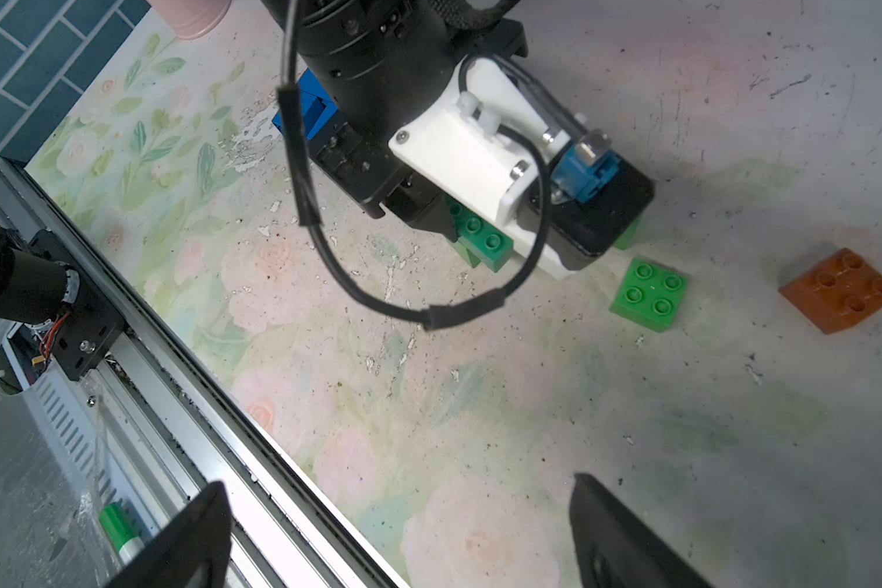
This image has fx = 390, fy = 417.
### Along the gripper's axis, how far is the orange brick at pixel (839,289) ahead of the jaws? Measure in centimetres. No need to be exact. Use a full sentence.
The along-axis distance from the fingertips to the orange brick at pixel (839,289) works out to 12 cm.

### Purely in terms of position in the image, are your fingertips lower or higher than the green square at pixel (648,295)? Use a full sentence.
The fingertips are lower in the image.

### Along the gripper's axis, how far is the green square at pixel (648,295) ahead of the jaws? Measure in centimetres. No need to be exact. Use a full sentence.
The along-axis distance from the fingertips to the green square at pixel (648,295) works out to 15 cm.

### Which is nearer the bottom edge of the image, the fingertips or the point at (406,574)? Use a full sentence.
The point at (406,574) is nearer the bottom of the image than the fingertips.

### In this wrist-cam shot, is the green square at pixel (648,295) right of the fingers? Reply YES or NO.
YES

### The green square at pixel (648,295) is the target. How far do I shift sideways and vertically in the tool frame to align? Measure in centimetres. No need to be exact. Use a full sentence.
In the gripper's own frame, pointing the fingers straight at the green square at pixel (648,295) calls for a shift of 16 cm right and 3 cm down.

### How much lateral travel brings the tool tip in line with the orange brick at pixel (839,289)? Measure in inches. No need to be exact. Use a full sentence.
The lateral move that lines the hand up with the orange brick at pixel (839,289) is 10 in right.

